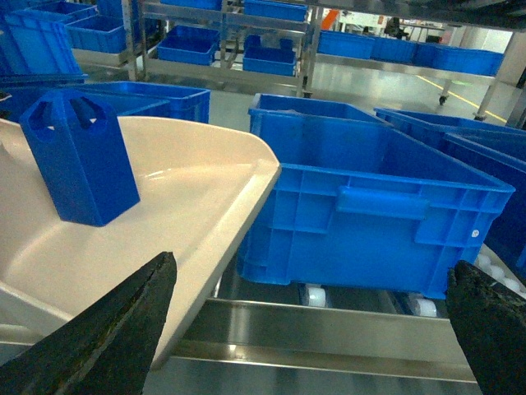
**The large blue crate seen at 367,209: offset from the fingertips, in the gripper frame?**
Go 9.8 centimeters right, 12.3 centimeters down and 24.5 centimeters forward.

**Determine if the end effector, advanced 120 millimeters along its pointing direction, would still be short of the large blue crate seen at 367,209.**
Yep.

